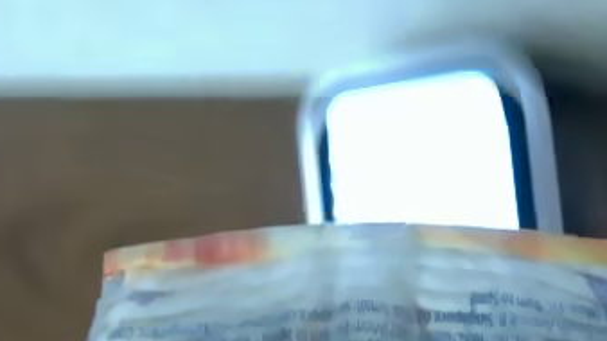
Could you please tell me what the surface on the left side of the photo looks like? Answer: Brown, possibly wooden
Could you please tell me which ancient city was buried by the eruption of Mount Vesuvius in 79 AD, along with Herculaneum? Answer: Pompeii
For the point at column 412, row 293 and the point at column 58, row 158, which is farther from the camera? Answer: point at column 58, row 158
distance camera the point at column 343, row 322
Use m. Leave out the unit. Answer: 0.064
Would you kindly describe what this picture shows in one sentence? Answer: A blurry close-up shows the printed edge of what looks like a packet in front of a brightly glowing white panel with a rounded, pale frame, with a brown surface to the left.
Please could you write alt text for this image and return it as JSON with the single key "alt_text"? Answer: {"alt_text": "Blurry view of a packet with small upside-down print in front of a bright white panel with a rounded frame."}
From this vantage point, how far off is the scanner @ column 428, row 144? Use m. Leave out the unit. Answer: 0.188
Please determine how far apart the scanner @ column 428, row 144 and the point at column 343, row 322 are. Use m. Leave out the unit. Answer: 0.131
